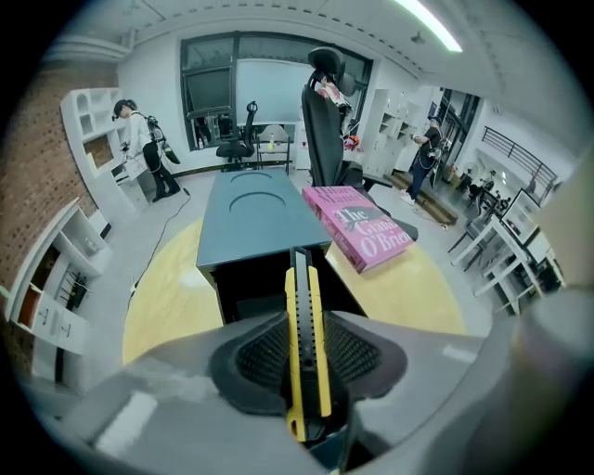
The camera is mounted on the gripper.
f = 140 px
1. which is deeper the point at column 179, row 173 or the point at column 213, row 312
The point at column 179, row 173.
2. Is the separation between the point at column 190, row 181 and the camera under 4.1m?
Yes.
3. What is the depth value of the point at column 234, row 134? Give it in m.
2.13m.
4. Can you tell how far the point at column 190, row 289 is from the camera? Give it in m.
0.17m.
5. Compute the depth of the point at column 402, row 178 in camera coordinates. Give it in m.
2.66m.
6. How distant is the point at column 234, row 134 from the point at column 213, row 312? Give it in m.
3.12m.
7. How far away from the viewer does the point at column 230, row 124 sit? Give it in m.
2.00m.
